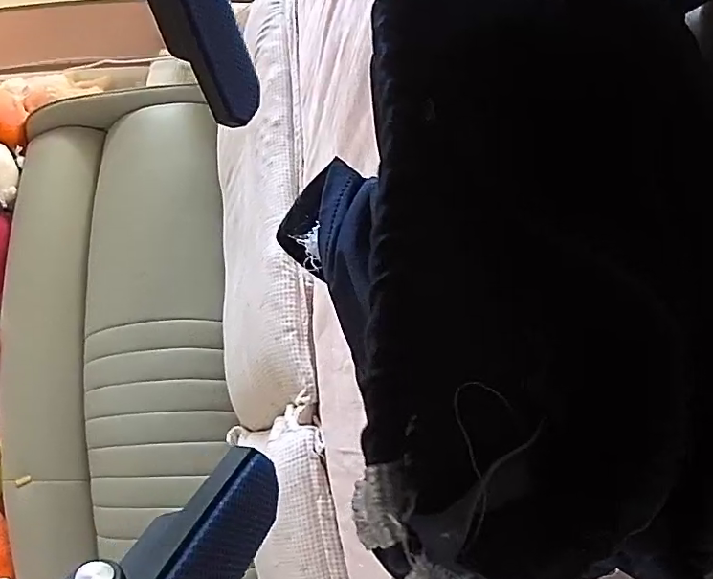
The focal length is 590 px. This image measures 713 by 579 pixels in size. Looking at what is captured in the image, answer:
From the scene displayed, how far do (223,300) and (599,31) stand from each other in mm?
970

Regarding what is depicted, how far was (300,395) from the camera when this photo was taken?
25.01 inches

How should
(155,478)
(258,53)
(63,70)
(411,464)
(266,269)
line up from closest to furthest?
1. (411,464)
2. (266,269)
3. (258,53)
4. (155,478)
5. (63,70)

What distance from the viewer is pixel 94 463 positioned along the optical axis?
3.222 feet

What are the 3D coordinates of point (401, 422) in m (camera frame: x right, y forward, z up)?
(0.005, 0.074, -0.017)

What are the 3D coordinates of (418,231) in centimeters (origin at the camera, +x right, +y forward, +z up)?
(0.8, 7.6, 0.8)

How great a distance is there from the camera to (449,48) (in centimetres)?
8.0

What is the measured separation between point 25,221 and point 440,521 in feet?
4.30

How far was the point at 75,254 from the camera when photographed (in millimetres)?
1131

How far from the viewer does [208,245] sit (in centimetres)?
108.2

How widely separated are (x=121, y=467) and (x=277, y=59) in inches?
27.98

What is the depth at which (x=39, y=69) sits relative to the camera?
133.4 cm

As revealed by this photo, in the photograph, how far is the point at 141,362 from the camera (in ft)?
3.30

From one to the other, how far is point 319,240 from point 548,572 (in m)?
0.25

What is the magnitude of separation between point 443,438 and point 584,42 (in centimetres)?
6.3

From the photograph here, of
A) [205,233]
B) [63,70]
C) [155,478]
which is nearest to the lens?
[155,478]

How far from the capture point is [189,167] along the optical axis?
44.58 inches

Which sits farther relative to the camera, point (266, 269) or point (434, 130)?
point (266, 269)

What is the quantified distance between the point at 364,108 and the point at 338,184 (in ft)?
0.36

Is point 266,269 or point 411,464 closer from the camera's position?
point 411,464

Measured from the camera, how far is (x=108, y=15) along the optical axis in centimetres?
145.9

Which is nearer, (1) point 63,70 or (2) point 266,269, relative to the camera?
(2) point 266,269

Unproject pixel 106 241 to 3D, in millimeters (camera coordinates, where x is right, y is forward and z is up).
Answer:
(-507, 1109, 91)
